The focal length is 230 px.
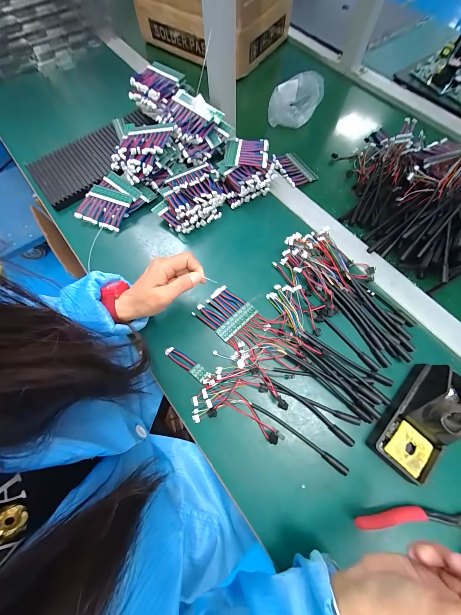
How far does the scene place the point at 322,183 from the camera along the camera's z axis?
1.745 ft

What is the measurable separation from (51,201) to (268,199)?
450 millimetres

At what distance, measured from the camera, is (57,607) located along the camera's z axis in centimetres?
11.7

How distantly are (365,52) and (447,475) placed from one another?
3.481 ft

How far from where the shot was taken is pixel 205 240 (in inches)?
18.57

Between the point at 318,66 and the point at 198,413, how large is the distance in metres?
1.037

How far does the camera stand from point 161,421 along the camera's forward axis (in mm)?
478

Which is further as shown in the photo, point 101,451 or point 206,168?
point 206,168

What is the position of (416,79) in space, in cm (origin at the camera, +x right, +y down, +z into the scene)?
(51.1, -62.8, 64.2)

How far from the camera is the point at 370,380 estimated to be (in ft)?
1.159

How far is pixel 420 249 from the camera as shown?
1.334 feet

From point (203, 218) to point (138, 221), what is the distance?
0.451ft

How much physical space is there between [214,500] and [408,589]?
0.279m

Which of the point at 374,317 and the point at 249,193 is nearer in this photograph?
the point at 374,317

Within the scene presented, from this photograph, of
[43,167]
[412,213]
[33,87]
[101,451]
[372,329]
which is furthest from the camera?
[33,87]

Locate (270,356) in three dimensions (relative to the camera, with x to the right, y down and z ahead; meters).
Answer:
(0.063, 0.077, 0.370)

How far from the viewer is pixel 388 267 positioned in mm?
430

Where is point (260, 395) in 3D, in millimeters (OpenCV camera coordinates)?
(46, 136, 360)

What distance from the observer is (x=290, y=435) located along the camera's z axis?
338 millimetres

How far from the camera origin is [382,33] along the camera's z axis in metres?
0.717

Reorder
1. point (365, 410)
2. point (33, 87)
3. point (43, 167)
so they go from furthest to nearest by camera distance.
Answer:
point (33, 87)
point (43, 167)
point (365, 410)

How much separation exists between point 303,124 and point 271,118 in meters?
0.082

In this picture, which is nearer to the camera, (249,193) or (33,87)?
(249,193)
